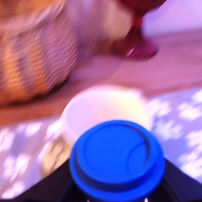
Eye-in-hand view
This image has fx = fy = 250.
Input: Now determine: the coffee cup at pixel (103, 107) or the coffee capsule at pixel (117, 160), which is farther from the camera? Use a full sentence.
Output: Of the coffee cup at pixel (103, 107) and the coffee capsule at pixel (117, 160), the one farther from the camera is the coffee cup.
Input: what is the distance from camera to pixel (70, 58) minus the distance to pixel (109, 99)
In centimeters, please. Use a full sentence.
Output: The distance from the camera to pixel (70, 58) exceeds that to pixel (109, 99) by 10.7cm.
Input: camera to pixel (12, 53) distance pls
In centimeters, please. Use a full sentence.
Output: Relative to the camera, pixel (12, 53) sits at a depth of 29.6cm.
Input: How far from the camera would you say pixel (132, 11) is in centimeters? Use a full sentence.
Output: Looking through the camera, pixel (132, 11) is about 41.9cm away.
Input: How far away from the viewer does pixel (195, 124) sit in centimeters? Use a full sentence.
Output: Relative to the camera, pixel (195, 124) sits at a depth of 32.1cm.
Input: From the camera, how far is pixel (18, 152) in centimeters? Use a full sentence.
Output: The distance between the lens and pixel (18, 152) is 28.9cm.
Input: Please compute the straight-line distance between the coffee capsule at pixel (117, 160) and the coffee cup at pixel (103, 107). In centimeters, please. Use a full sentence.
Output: The real-world distance between the coffee capsule at pixel (117, 160) and the coffee cup at pixel (103, 107) is approximately 17.3cm.
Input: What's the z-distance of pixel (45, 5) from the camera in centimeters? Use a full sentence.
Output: The camera sees pixel (45, 5) at a depth of 39.4cm.
